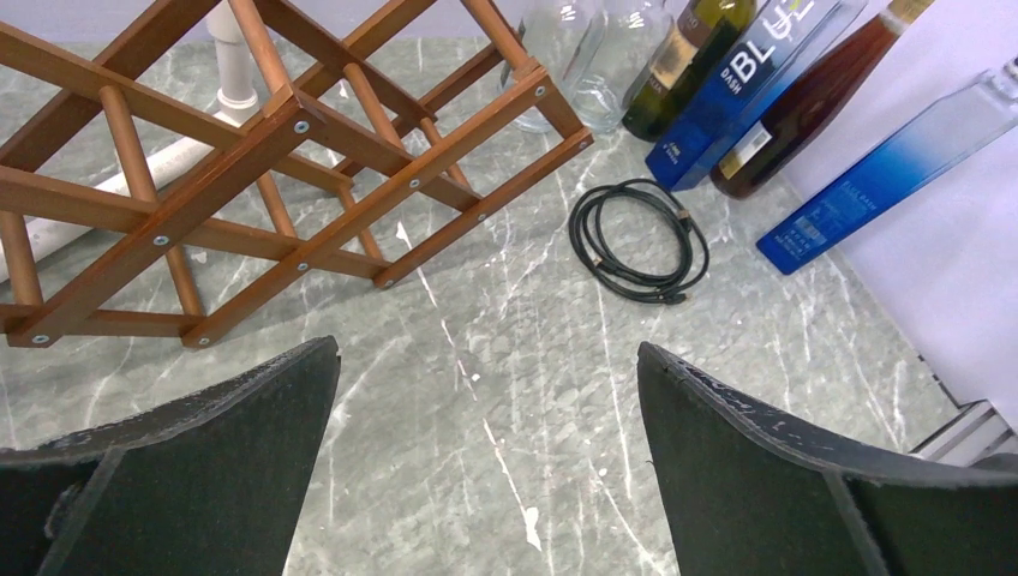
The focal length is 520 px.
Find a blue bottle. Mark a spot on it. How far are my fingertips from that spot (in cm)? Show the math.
Where the fingertips would meet: pixel (486, 352), depth ≈ 14.9 cm
Blue bottle: pixel (974, 114), depth ≈ 46.5 cm
Ahead = object depth − fingertip depth = 46.5 − 14.9 = 31.6 cm
Right of the fingertips ≈ 42.9 cm
Down from the fingertips ≈ -17.8 cm
Distance = √(ahead² + right² + down²) = √(31.6² + 42.9² + (-17.8)²) = 56.2 cm
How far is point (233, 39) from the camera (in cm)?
41.4
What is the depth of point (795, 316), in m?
0.65
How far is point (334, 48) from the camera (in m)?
0.37
